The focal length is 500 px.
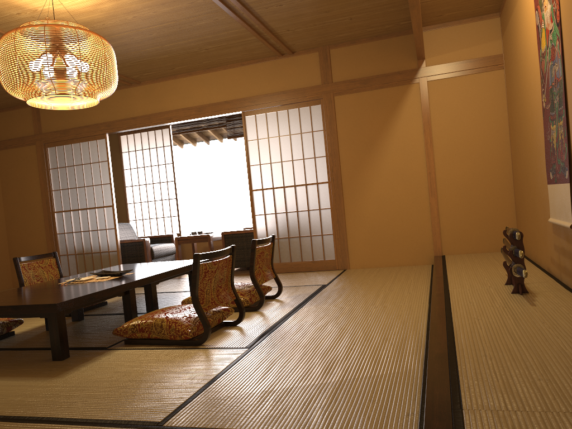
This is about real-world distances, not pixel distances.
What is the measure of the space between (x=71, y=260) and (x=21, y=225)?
3484 millimetres

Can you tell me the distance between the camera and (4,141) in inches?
270

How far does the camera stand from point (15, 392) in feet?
7.82

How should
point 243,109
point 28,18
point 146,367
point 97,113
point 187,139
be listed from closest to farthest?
point 146,367, point 28,18, point 243,109, point 97,113, point 187,139

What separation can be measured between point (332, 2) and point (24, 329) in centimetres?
374

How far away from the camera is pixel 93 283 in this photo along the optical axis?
352 centimetres

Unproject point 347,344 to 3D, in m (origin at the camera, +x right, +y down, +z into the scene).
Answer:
(0.33, 0.64, 2.65)

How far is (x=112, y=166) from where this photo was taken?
8.37 meters

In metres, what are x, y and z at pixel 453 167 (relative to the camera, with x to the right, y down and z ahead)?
(1.76, -0.60, 5.18)

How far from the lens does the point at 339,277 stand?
5.01 metres

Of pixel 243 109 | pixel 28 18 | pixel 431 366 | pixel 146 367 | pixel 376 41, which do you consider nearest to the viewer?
pixel 431 366

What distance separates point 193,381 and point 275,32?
3.73 metres

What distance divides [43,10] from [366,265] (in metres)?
3.89

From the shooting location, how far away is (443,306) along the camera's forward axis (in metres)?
2.90

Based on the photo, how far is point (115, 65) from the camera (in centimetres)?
368

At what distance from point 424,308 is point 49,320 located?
7.68 ft

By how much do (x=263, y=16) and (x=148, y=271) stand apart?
8.13 ft

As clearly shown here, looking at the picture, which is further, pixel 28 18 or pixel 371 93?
pixel 371 93

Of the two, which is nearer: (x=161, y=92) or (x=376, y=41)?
(x=376, y=41)

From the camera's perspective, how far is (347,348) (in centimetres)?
258

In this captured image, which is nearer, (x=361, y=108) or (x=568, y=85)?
(x=568, y=85)

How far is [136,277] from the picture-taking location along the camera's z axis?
11.8 feet

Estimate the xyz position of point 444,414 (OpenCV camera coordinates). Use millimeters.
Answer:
(480, 575, 1495)
